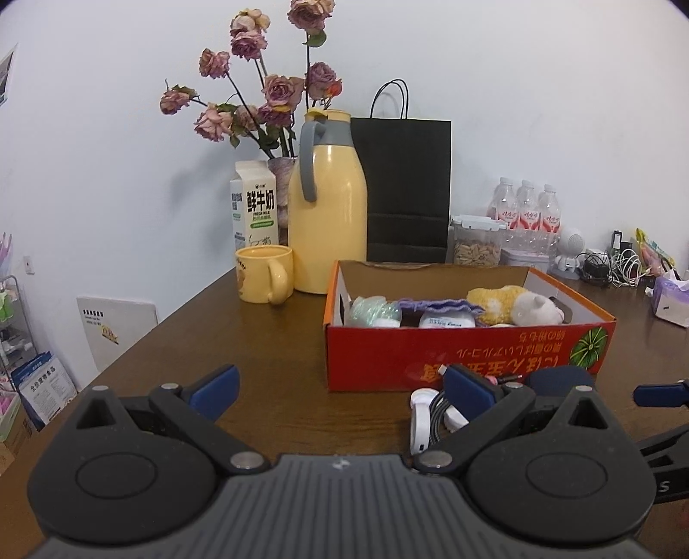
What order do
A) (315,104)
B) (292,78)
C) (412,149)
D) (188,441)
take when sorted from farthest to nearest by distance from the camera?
(412,149)
(315,104)
(292,78)
(188,441)

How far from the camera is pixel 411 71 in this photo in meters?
0.62

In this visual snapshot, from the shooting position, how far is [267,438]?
0.763 feet

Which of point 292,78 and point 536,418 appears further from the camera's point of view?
point 292,78

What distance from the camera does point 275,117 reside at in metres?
0.51

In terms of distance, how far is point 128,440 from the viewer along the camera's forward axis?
5.6 centimetres

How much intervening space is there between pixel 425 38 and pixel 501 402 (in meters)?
0.82

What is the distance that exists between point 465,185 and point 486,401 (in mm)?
707

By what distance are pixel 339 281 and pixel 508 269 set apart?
0.914 ft

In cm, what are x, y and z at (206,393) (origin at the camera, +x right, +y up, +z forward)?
(-5.0, -3.9, 10.7)

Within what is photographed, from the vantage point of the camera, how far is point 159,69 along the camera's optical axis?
0.65 metres

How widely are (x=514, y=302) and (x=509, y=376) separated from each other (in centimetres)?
13.4

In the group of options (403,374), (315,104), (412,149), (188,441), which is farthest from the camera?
(412,149)

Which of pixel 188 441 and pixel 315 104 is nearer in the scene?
pixel 188 441

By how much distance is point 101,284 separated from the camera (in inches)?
35.03

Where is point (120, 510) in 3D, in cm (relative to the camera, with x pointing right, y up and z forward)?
(-3.9, -3.9, 3.6)

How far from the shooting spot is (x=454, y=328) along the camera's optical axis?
0.26 metres

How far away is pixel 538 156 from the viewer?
0.65 metres

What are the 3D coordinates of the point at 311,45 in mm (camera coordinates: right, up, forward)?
(-49, 393, 413)

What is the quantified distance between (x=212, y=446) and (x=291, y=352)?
0.999ft

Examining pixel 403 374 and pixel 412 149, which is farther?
pixel 412 149

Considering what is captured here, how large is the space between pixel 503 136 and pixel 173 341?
31.36 inches

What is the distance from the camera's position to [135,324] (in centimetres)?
91.4
